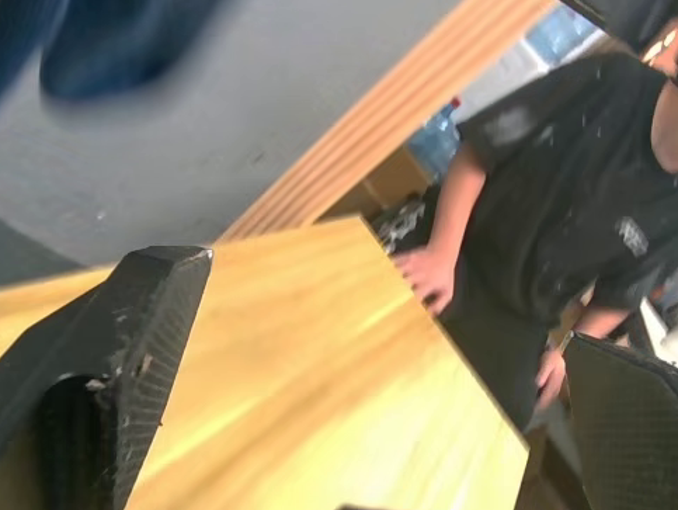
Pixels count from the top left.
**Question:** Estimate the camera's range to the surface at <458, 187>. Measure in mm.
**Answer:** About 962mm

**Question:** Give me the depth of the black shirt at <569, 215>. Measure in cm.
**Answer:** About 92.4cm

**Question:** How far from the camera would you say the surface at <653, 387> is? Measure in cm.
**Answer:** About 7.6cm

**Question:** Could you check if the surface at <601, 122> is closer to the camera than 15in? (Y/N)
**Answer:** N

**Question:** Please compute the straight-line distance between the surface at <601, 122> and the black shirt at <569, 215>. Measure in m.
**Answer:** About 0.157m

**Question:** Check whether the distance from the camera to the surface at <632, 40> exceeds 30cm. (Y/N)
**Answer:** N

